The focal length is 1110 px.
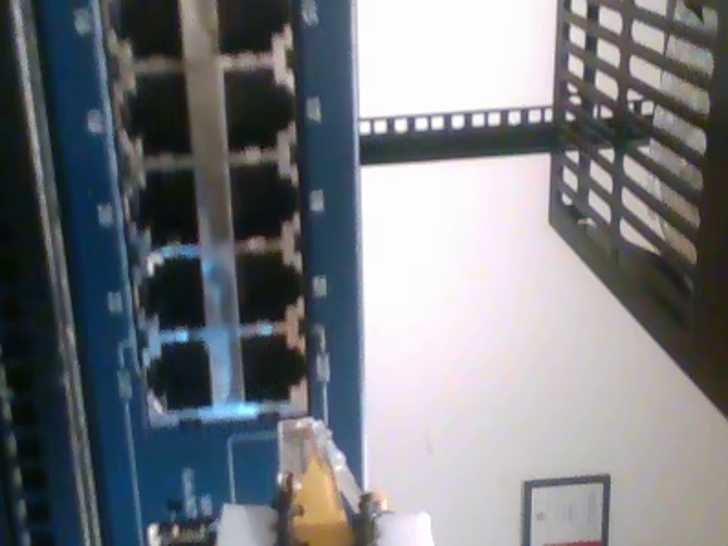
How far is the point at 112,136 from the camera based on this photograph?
160mm

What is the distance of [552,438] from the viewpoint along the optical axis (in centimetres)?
427.9

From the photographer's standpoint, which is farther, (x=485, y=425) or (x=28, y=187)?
(x=485, y=425)

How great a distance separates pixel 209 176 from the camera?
165 mm

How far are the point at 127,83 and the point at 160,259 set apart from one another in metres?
0.03

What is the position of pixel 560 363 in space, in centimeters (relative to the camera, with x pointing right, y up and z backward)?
(71.7, -33.2, -410.0)

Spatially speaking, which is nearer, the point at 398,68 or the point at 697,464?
the point at 398,68

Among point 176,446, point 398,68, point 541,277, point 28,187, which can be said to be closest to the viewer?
point 28,187

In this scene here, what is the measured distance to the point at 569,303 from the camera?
3.96m

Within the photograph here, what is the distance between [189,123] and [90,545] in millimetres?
69

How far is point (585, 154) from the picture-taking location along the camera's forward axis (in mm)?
574

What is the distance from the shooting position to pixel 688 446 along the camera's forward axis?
4453mm

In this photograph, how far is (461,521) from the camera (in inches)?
177.48

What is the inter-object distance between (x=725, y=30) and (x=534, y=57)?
2.32 m

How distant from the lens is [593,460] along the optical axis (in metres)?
4.37

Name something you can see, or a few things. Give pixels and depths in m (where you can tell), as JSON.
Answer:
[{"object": "yellow-orange cable", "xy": [321, 543]}, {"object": "blue switch", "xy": [76, 220], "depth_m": 0.163}]

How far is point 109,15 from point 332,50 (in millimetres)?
32

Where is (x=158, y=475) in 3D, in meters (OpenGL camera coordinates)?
(-0.033, -0.033, -0.181)
